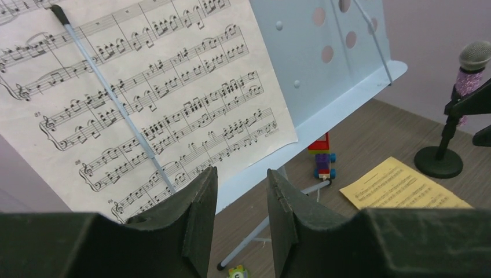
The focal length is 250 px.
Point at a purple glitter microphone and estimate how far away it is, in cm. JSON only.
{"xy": [475, 56], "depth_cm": 48.7}
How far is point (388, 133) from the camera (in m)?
0.83
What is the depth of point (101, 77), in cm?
16.2
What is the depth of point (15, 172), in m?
0.61
